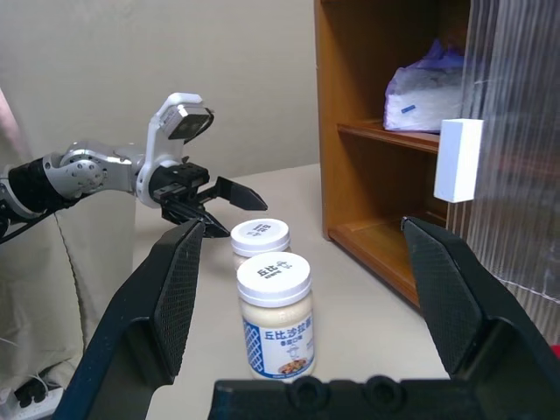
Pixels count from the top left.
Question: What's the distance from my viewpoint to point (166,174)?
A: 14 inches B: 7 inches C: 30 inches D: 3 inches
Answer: A

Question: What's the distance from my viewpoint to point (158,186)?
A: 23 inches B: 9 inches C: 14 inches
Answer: C

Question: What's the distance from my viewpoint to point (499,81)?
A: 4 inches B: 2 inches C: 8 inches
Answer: C

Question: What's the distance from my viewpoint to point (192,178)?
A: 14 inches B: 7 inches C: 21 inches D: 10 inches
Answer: A

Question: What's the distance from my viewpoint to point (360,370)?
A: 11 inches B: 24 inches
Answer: A

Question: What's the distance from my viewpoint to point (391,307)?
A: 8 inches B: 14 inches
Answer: B

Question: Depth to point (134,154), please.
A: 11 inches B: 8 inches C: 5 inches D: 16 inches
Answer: D

